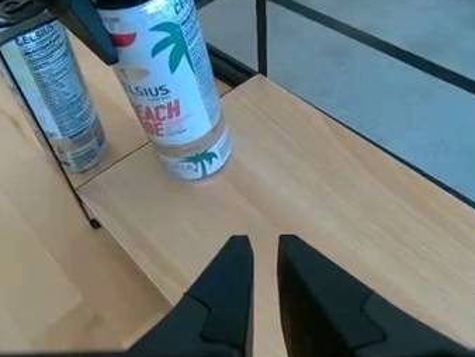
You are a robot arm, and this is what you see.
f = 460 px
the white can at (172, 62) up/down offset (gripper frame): 3 centimetres up
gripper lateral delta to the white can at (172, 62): 4 centimetres left
